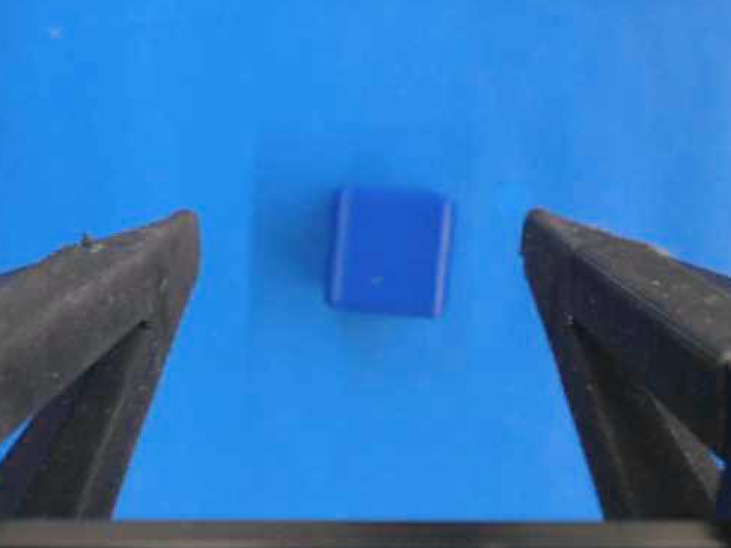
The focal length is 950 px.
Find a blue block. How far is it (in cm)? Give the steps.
Pixel: (390, 251)
Edges: (384, 314), (394, 188)
Span in the image = sqrt((394 - 384)^2 + (314 - 188)^2) = 126 px
Physical span: about 4.1 cm
Depth = focal length * physical span / span in the image = 950 * 4.1 / 126 = 30.9 cm
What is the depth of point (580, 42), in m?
0.345
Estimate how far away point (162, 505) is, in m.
0.345
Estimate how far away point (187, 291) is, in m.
0.164
